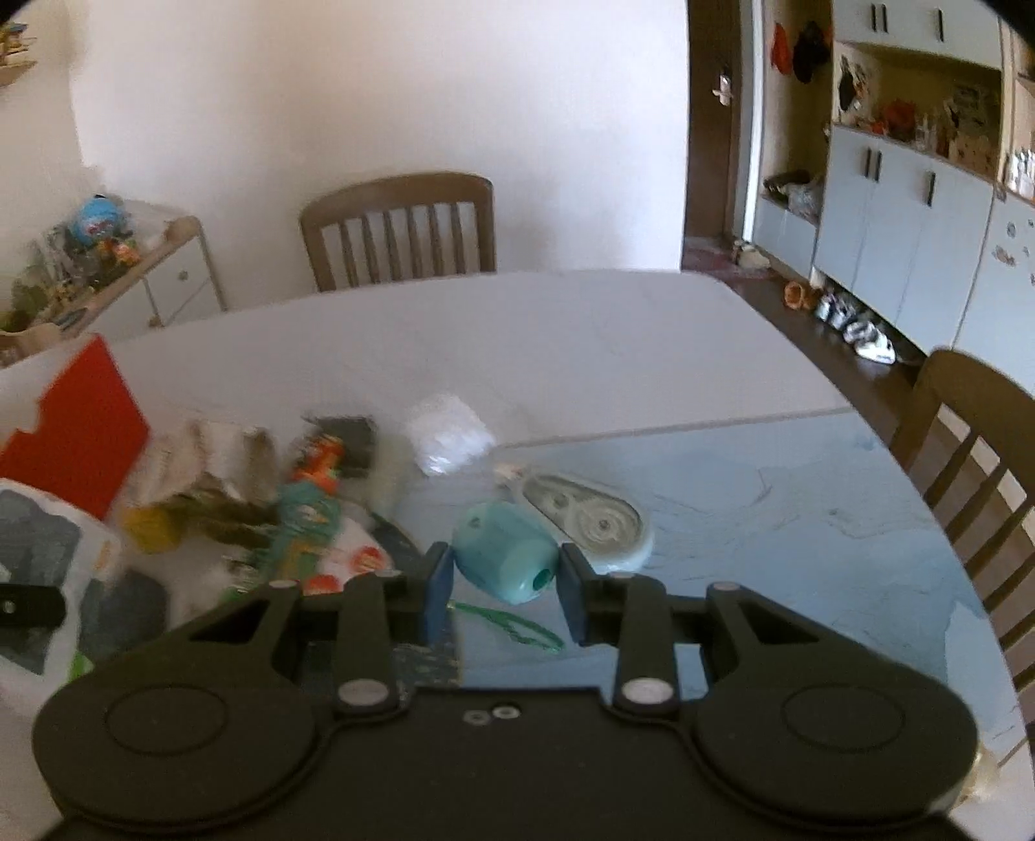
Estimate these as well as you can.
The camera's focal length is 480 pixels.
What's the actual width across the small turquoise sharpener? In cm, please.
3.3 cm
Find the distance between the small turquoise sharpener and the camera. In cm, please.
13.4 cm
